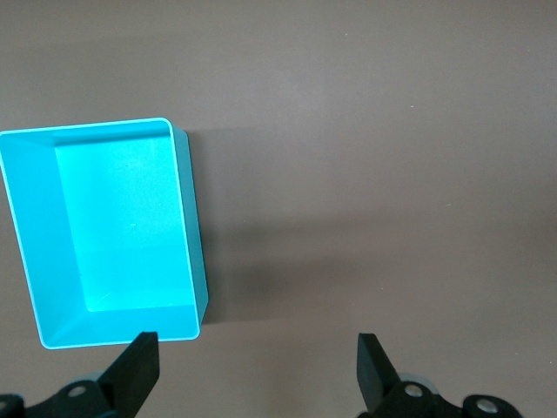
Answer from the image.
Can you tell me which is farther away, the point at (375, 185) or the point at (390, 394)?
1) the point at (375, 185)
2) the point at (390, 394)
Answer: 1
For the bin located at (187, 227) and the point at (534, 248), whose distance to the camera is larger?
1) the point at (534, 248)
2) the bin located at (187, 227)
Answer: 1
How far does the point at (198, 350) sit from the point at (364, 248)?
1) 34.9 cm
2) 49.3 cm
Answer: 1
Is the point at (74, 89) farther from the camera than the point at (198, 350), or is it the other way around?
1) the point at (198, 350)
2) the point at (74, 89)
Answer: 1
